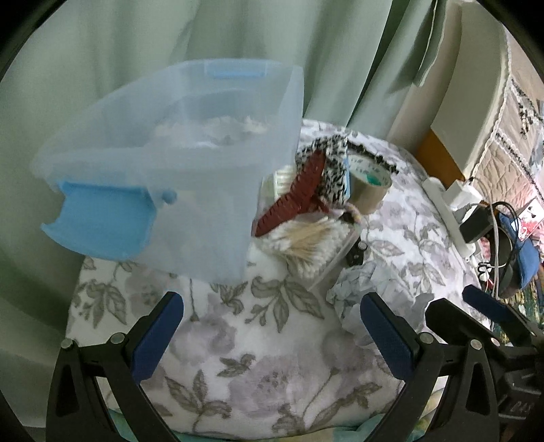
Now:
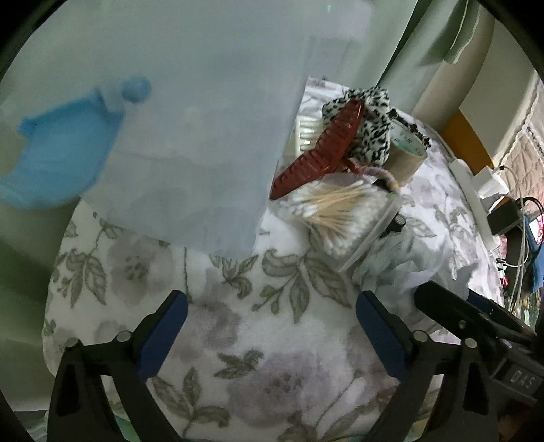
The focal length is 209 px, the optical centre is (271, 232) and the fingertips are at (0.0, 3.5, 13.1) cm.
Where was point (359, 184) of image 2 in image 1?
[324, 220]
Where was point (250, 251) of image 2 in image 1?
[240, 278]
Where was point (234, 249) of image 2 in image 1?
[228, 277]
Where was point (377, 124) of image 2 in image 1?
[336, 170]
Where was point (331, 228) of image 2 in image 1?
[301, 258]
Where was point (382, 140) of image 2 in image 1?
[339, 184]
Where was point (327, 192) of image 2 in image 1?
[298, 229]
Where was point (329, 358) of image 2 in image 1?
[308, 359]
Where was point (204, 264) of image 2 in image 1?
[206, 290]
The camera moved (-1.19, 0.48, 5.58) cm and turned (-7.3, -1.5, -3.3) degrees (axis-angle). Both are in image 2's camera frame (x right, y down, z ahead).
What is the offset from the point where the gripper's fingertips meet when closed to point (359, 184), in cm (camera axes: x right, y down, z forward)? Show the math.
Match in image 1: (324, 220)
Lens distortion: too large to triangulate
Depth by eye ≈ 18.4 cm
Right of the camera ≈ 8.5 cm
Down from the camera ≈ -4.6 cm
From the fingertips = (right, down, depth) − fingertips = (8.5, -4.6, 18.4) − (0.0, 3.5, 13.1) = (8.5, -8.1, 5.3) cm
Would the fingertips close on that exact spot? no
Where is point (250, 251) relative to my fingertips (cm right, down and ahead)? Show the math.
Match in image 1: (240, 278)
Lens distortion: small
Without the rotation = (240, 278) rotated by (7.3, 1.5, 3.3) degrees = (244, 249)
Disparity in x = 244 − 250 = -6 px, too small to triangulate
Depth by eye ≈ 18.2 cm
Right of the camera = (x − centre x) × depth ÷ focal length = (250 − 271) × 18.2 ÷ 209 = -1.8 cm
Down from the camera = (y − centre y) × depth ÷ focal length = (251 − 232) × 18.2 ÷ 209 = 1.7 cm
From the fingertips = (right, down, depth) − fingertips = (-1.8, 1.7, 18.2) − (0.0, 3.5, 13.1) = (-1.8, -1.8, 5.1) cm
Would the fingertips close on that exact spot? no
